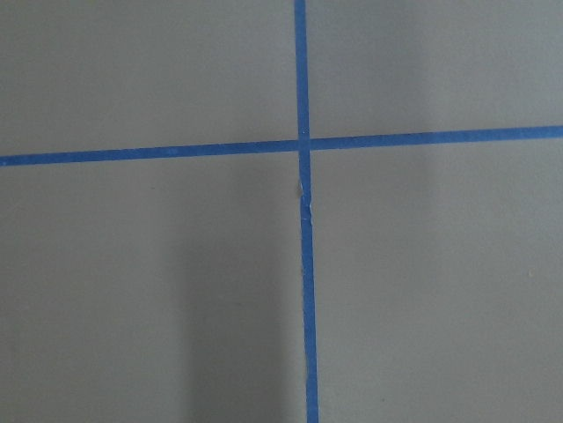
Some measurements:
the surface at (392, 22) camera range (millimeters):
356
Euclidean distance the surface at (230, 29) to the surface at (26, 260) (millimeters):
288
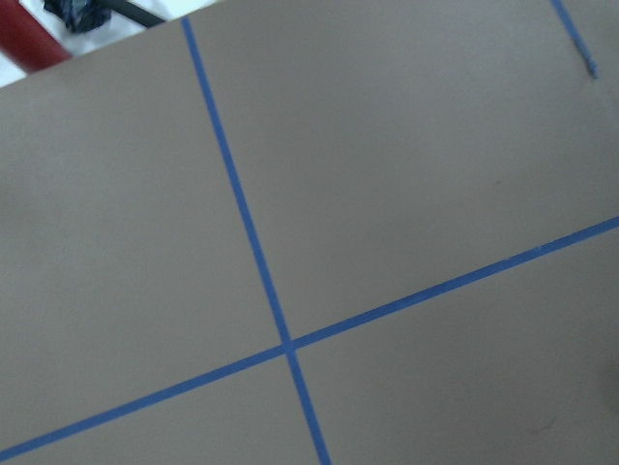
the surface at (108, 337) camera range (millimeters):
466
Euclidean distance the surface at (164, 387) to the surface at (383, 311) (millimeters):
232
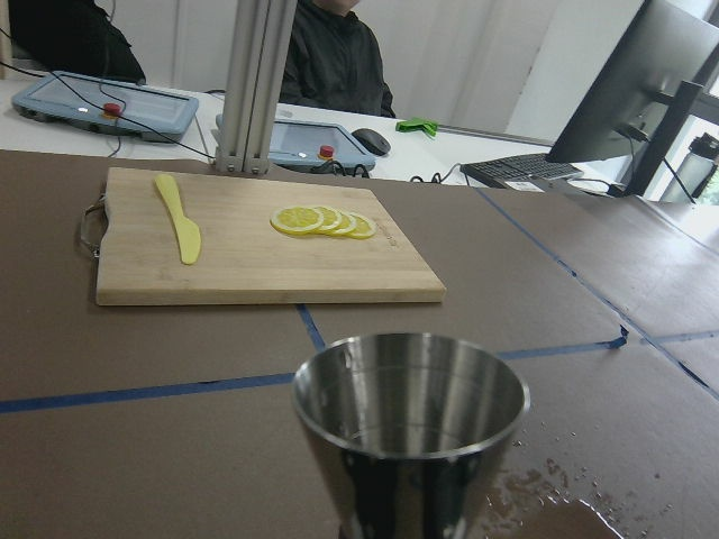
the surface at (275, 409) camera range (millimeters):
378
Euclidean distance the surface at (638, 93) to the surface at (102, 137) (millimeters):
1034
